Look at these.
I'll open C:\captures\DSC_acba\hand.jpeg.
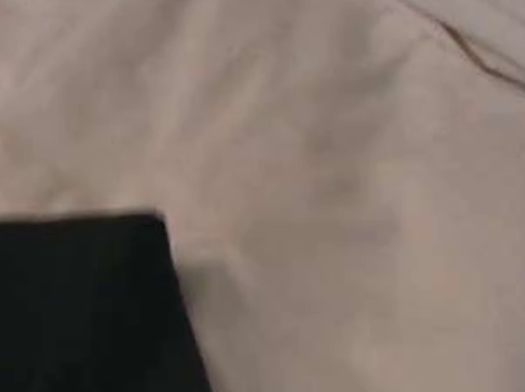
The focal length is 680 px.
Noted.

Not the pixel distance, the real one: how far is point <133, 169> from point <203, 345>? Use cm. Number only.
12.8
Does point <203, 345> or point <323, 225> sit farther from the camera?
point <323, 225>
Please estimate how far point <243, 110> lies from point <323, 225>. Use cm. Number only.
10.6
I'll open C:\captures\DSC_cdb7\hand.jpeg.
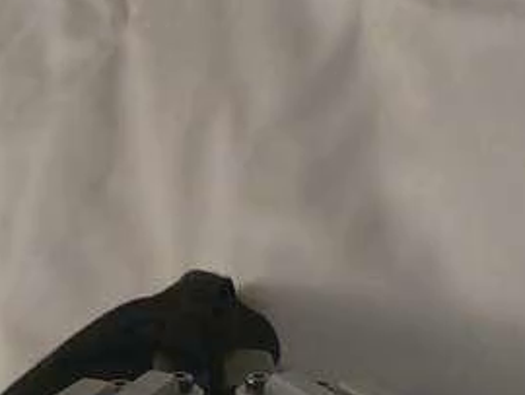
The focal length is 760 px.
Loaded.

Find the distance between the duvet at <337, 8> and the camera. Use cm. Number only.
47.7
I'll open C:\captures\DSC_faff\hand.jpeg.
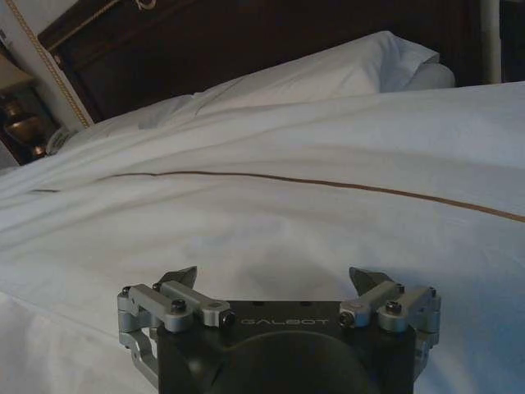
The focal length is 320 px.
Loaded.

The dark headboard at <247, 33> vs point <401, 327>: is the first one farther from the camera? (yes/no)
Yes.
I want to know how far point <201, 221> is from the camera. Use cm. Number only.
28.8
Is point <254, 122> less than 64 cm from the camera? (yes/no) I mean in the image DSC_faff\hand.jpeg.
Yes.
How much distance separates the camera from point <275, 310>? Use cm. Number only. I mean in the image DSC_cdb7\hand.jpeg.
32.1
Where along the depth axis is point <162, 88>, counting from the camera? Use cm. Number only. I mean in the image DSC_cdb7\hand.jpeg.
46.8
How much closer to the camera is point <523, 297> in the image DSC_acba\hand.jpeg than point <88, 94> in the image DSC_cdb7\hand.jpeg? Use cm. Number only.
22.7
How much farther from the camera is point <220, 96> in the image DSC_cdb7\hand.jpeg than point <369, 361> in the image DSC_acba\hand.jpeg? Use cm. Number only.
19.0
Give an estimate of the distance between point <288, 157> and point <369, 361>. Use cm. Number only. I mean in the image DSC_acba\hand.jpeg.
13.5
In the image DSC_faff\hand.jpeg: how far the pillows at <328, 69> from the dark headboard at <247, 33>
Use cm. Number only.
54.0
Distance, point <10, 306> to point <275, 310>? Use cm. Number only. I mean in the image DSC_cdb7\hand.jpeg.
16.7
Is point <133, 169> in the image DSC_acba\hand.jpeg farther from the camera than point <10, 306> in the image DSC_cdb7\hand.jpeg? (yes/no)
No.
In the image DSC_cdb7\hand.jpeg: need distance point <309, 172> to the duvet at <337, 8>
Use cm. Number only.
15.1
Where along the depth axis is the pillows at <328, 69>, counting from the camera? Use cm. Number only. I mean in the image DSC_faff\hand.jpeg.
71.7
